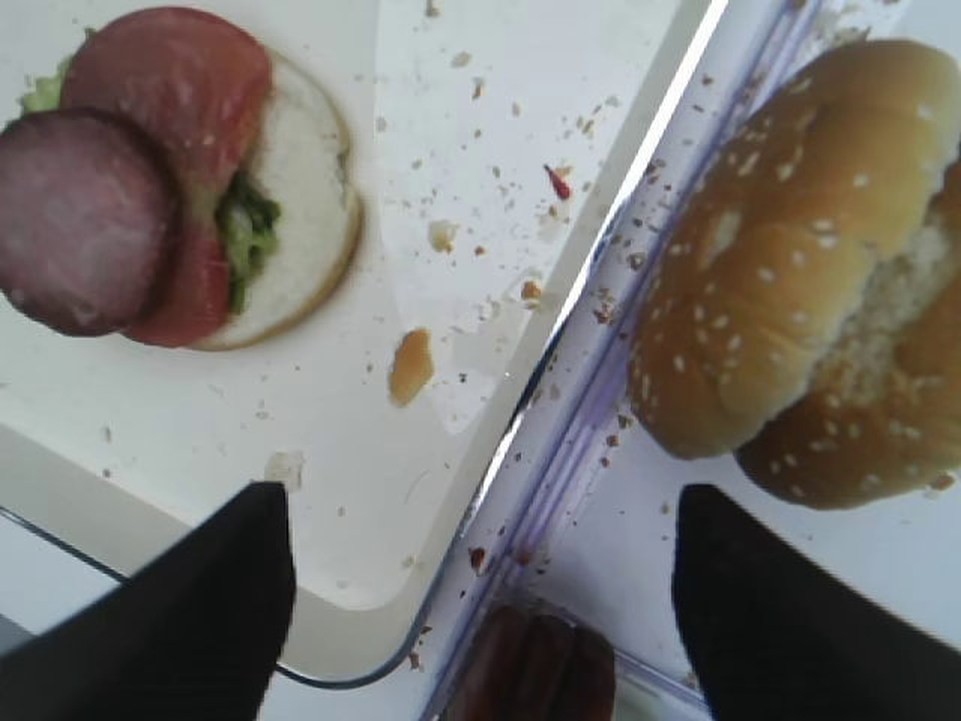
How far off is the round pinkish-brown meat patty located at (87, 191) from whoever took this picture?
Roughly 18.3 cm
Move the end effector until it points at the round pinkish-brown meat patty located at (87, 191) — how far in each direction, sideways and vertical?
Left 9.7 cm, up 4.1 cm
